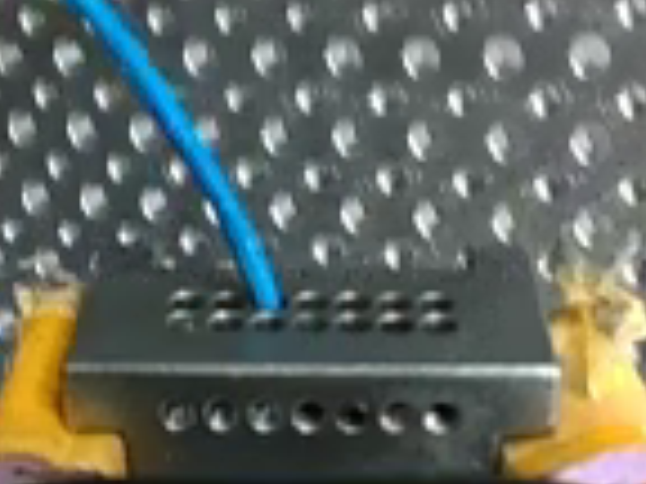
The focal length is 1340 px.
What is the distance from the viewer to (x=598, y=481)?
116 millimetres

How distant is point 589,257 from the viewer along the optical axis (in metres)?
0.318

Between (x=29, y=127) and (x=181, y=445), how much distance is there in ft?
0.874

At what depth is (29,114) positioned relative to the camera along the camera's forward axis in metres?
0.369

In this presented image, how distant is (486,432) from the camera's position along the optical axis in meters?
0.119

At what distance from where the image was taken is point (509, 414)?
118mm

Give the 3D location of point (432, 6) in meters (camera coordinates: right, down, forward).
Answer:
(0.025, -0.054, 0.311)

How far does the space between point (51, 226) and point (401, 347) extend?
0.898ft

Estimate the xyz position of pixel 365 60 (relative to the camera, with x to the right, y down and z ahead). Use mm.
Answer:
(10, -44, 322)

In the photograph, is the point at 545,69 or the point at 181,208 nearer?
the point at 545,69

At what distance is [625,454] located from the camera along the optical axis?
116 mm

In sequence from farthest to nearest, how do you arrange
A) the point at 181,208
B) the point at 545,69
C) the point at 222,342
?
the point at 181,208
the point at 545,69
the point at 222,342

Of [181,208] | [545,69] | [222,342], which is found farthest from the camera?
[181,208]

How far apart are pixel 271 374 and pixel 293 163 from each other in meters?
0.225

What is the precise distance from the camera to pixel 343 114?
0.330m

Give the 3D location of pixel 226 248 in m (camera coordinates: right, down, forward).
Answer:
(-0.026, 0.002, 0.359)

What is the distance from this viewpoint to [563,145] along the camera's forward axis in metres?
0.310

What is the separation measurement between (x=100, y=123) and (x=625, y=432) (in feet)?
0.858

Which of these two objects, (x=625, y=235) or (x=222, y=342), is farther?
(x=625, y=235)

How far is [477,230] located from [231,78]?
7.3 cm

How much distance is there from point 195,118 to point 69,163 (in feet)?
0.150

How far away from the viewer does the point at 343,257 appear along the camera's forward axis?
34.5 centimetres
